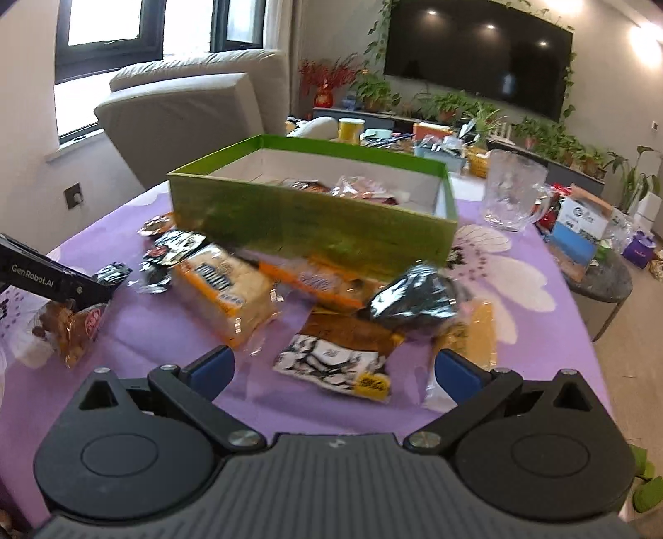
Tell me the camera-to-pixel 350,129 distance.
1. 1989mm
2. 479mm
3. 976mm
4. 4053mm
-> 3. 976mm
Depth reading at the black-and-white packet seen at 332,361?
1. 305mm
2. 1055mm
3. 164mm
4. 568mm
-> 3. 164mm
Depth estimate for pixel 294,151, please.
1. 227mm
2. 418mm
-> 2. 418mm
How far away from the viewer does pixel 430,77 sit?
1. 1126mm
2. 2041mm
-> 2. 2041mm
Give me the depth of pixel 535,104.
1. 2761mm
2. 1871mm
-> 2. 1871mm
